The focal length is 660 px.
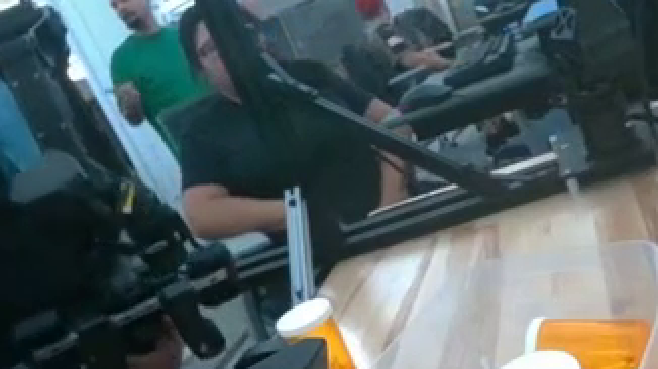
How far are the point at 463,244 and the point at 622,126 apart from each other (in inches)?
8.40

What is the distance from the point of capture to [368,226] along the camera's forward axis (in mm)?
840

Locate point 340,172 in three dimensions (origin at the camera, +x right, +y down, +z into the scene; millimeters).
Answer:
(17, -14, 832)

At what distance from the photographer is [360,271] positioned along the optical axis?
0.765 meters

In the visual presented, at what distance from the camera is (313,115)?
80.1 cm

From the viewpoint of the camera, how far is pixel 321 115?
2.630ft

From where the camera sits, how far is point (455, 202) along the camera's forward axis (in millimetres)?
785

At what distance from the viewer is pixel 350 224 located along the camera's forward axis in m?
0.848

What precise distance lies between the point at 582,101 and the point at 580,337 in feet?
1.301

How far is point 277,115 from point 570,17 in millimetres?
350

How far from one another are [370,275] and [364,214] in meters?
0.131

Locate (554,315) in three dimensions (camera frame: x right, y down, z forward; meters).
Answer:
(0.171, 0.099, 0.473)

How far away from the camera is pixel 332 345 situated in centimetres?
50.9

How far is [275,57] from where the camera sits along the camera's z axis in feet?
2.635

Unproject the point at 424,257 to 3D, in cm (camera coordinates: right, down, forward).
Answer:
(10.7, 8.0, 71.6)

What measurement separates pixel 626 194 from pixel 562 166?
3.99 inches

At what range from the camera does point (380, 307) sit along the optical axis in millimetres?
637
